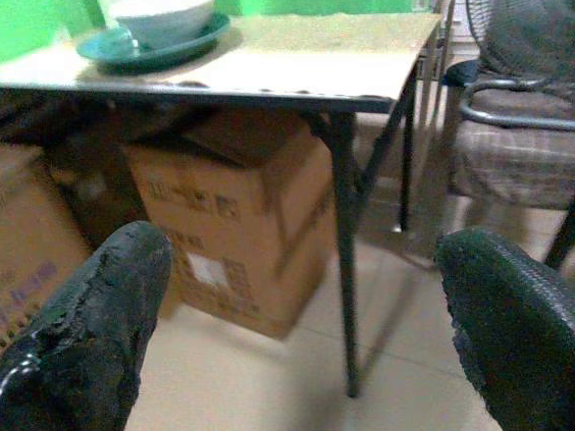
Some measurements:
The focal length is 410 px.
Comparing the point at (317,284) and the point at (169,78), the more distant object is the point at (317,284).
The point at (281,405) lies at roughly 84.2 cm from the camera.
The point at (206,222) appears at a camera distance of 82.1 cm.
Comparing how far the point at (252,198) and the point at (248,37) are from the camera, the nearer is the point at (248,37).
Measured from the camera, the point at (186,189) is 79.6 cm away.
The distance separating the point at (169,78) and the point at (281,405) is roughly 66.4 cm.
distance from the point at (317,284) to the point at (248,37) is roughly 64.9 cm
